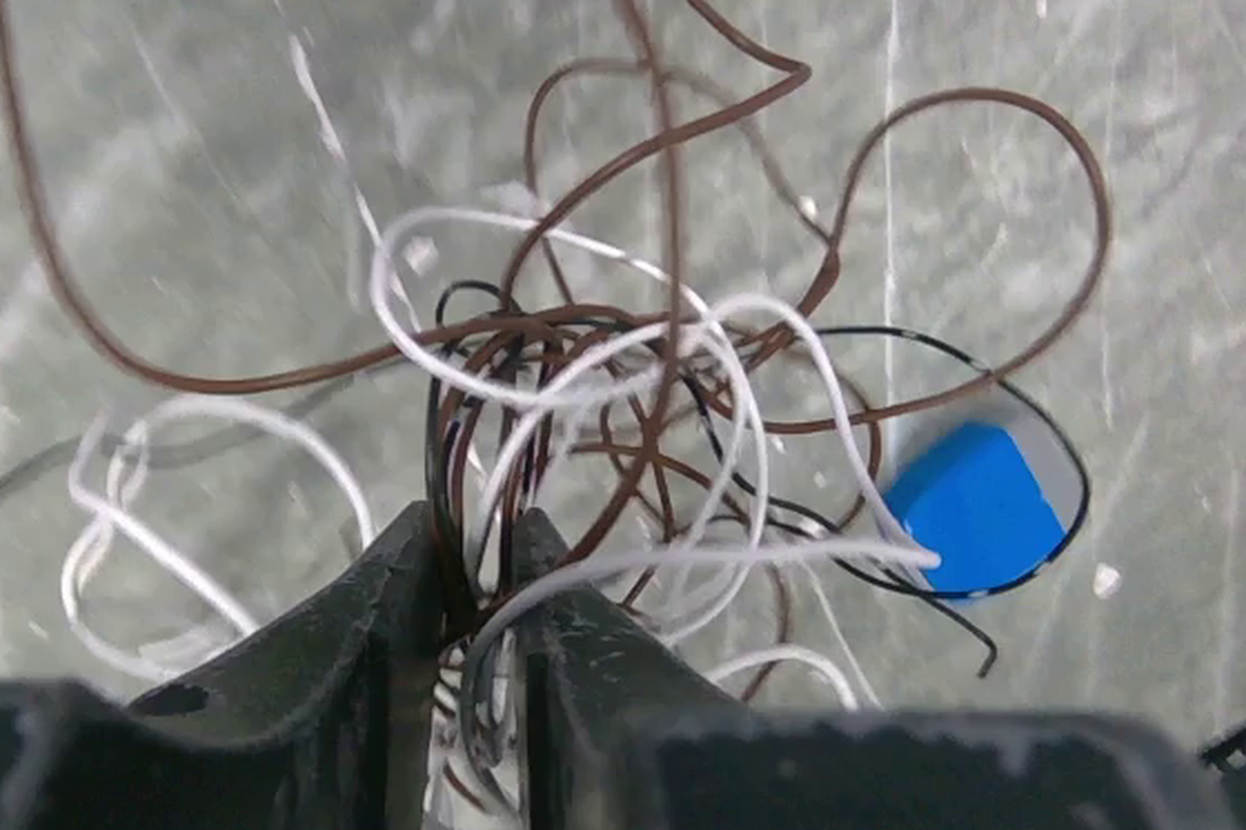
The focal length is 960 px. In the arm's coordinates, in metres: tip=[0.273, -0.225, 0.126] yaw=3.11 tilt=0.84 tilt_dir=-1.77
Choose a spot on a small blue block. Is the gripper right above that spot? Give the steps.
Small blue block: pixel (966, 499)
Spot straight below the gripper: (413, 443)
Error right in the picture ≈ 0.157 m
Error up in the picture ≈ -0.015 m
Picture right, in the arm's axes = (cos(yaw), sin(yaw)) = (cos(3.11), sin(3.11)) = (-1.000, 0.032)
Picture up, in the arm's axes = (-sin(yaw), cos(yaw)) = (-0.032, -1.000)
Move = error right × picture right + error up × picture up = 0.157 × (-1.000, 0.032) + (-0.015) × (-0.032, -1.000) = (-0.157, 0.020) m
Target = tip + move = (0.273, -0.225) + (-0.157, 0.020) = (0.116, -0.205) m
Length of the move = √((-0.157)² + 0.020²) = 0.158 m
Lined up (within 0.02 m)? 0.158 ≥ 0.02, so no
